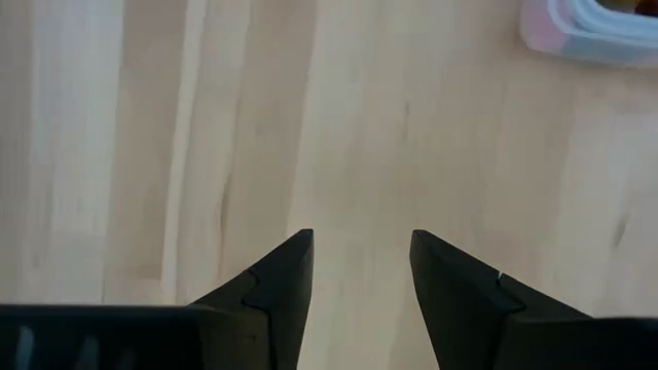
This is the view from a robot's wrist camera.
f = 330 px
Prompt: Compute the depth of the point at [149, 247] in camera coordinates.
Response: 25.8 centimeters

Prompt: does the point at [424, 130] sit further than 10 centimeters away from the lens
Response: yes

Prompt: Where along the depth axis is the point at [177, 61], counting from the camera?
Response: 24.4 centimeters

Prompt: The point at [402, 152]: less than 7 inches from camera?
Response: no

